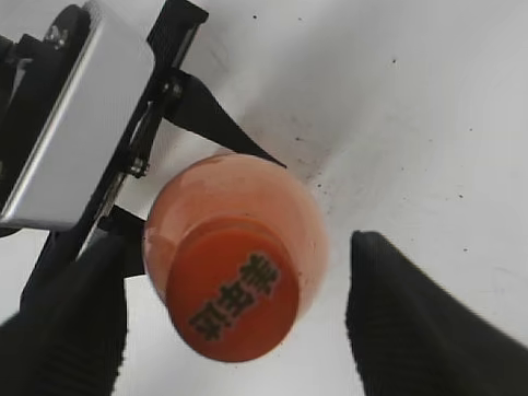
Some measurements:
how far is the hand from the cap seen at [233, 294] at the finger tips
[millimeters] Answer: The cap seen at [233, 294] is 7 millimeters away.
